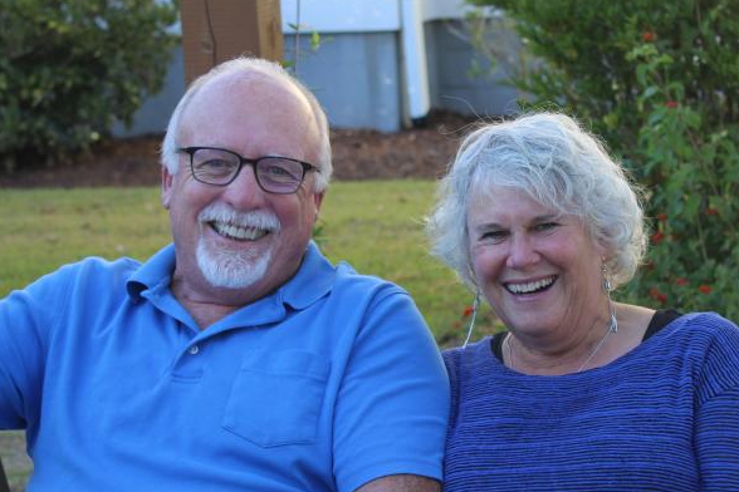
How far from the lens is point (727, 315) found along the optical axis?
13.7 ft

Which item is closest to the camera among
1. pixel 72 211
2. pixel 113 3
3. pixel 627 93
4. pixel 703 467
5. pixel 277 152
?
pixel 703 467

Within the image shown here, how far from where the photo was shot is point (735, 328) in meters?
2.65

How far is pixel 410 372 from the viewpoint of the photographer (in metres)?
2.80

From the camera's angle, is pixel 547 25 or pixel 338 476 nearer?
pixel 338 476

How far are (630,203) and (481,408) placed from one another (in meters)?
0.47

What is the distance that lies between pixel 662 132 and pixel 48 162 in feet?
24.8

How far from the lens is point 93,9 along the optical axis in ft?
35.7

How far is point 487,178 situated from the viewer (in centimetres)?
275

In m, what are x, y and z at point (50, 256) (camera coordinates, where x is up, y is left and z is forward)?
(-0.06, 1.72, 8.03)

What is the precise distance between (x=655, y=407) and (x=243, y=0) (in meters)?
1.65

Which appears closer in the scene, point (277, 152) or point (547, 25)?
point (277, 152)

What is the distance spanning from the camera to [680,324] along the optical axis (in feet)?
8.85

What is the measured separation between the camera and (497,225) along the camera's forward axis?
9.00ft

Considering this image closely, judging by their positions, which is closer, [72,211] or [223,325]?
[223,325]

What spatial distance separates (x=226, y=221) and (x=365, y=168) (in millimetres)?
7588

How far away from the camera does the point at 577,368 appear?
9.04 feet

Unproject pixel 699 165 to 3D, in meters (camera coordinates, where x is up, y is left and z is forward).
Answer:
(0.25, -1.01, 4.54)

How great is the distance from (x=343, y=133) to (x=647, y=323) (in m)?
9.24

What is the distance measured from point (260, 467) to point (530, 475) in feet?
1.65

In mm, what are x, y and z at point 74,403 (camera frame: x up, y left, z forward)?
(-310, 578, 2913)

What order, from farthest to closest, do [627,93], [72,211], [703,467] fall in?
[72,211], [627,93], [703,467]

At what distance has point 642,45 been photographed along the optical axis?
4701mm
